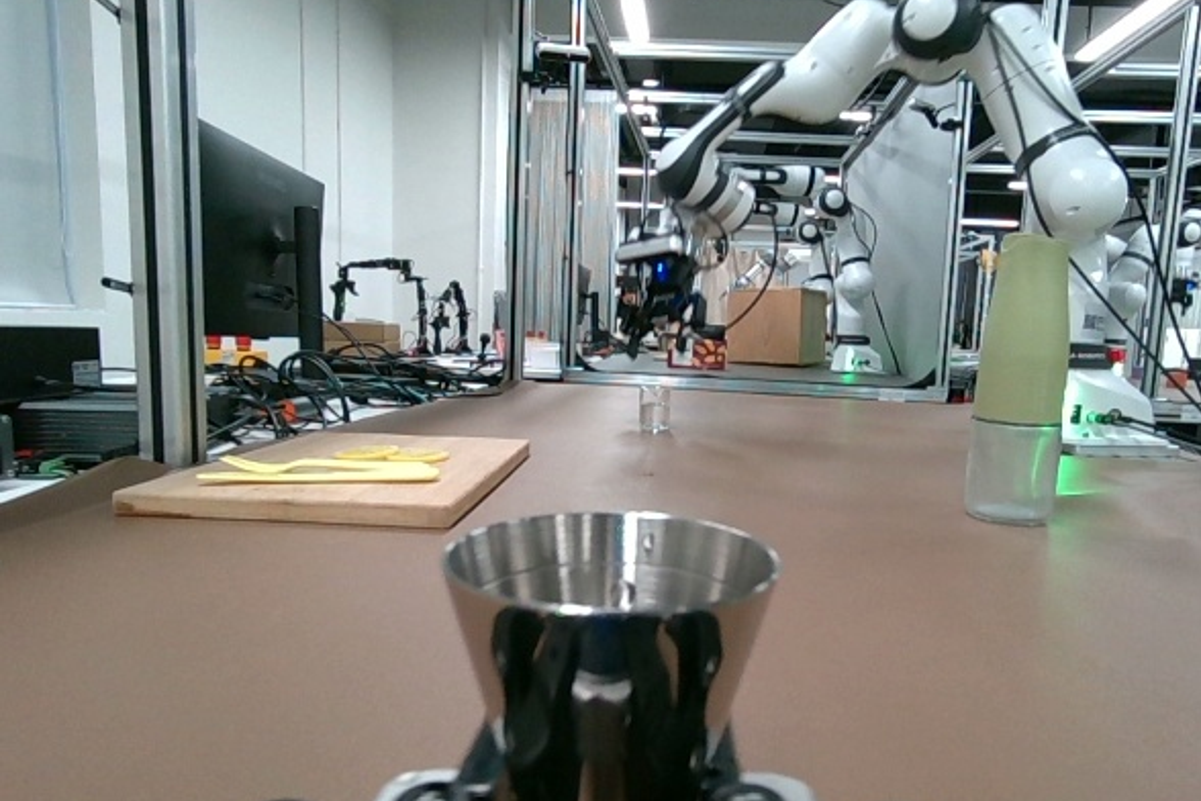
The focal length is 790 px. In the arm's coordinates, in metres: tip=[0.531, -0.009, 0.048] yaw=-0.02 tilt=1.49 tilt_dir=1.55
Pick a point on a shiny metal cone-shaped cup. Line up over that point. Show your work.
Shiny metal cone-shaped cup: pixel (609, 622)
Where the gripper would land: below the image
Offset right in the image ~ 0.002 m
Offset up in the image ~ -0.062 m, ignoring height (the point only appears above the landing spot because of the viewpoint)
Image right, in the arm's axes = (cos(yaw), sin(yaw)) = (cos(-0.02), sin(-0.02)) = (1.000, -0.020)
Image up, in the arm's axes = (-sin(yaw), cos(yaw)) = (0.020, 1.000)
Move = offset right * image right + offset up * image up = 0.002 * (1.000, -0.020) + (-0.062) * (0.020, 1.000) = (0.001, -0.062) m
New position = tip + move = (0.531, -0.009) + (0.001, -0.062) = (0.532, -0.071) m
Distance to move = sqrt(0.001**2 + (-0.062)**2) = 0.062 m
Lined up before moving (within 0.02 m)? 0.062 >= 0.02, so no
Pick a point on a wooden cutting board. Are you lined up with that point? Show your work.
Wooden cutting board: pixel (409, 497)
Where the gripper would land: below the image
Offset right in the image ~ -0.171 m
Offset up in the image ~ 0.406 m
Image right, in the arm's axes = (cos(yaw), sin(yaw)) = (cos(-0.02), sin(-0.02)) = (1.000, -0.020)
Image up, in the arm's axes = (-sin(yaw), cos(yaw)) = (0.020, 1.000)
Move = offset right * image right + offset up * image up = -0.171 * (1.000, -0.020) + 0.406 * (0.020, 1.000) = (-0.163, 0.409) m
New position = tip + move = (0.531, -0.009) + (-0.163, 0.409) = (0.368, 0.400) m
Distance to move = sqrt((-0.163)**2 + 0.409**2) = 0.440 m
Lined up (within 0.02 m)? 0.440 >= 0.02, so no
